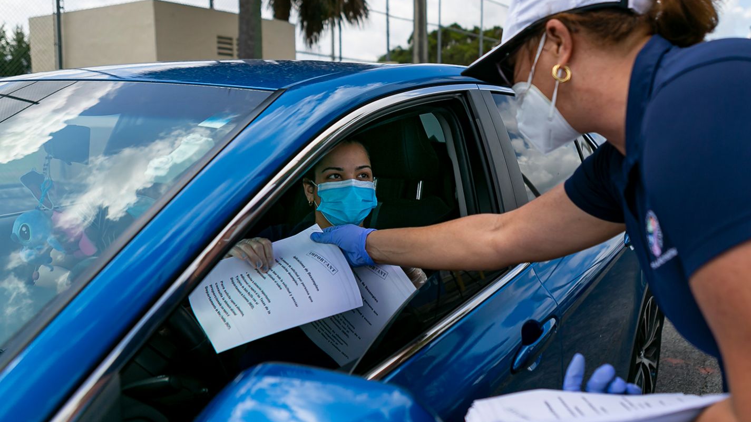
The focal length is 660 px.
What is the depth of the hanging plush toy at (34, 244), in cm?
141.6
